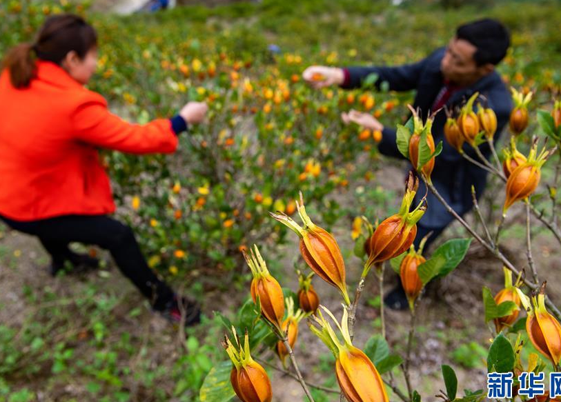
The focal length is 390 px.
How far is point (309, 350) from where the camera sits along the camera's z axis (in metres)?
2.25

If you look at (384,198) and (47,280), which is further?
(384,198)

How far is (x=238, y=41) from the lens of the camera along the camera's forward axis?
7.91 meters

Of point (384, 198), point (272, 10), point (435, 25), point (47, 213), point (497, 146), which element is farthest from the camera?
point (272, 10)

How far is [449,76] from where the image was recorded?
2.09m

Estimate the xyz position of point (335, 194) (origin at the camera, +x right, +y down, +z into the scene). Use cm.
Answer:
(51, -6, 359)

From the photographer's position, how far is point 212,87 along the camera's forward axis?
236cm

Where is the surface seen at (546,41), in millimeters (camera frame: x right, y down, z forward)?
(6518, -3924, 9513)

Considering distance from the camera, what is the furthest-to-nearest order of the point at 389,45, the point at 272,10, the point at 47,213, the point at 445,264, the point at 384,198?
1. the point at 272,10
2. the point at 389,45
3. the point at 384,198
4. the point at 47,213
5. the point at 445,264

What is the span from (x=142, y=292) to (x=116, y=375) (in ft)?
1.48

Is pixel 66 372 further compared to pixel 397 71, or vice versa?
pixel 397 71

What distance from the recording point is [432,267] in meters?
0.74

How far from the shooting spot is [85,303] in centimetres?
246

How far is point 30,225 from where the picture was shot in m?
1.94

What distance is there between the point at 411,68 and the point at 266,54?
3.34 m

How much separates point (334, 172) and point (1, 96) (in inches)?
69.5

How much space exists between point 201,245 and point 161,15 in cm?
1412

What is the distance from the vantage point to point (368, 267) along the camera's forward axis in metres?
0.54

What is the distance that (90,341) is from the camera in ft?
7.38

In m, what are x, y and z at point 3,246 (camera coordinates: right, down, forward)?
(-2.08, 0.34, 2.93)

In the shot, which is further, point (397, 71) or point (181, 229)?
point (397, 71)

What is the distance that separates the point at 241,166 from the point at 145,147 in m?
0.51

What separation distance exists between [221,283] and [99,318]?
763 millimetres
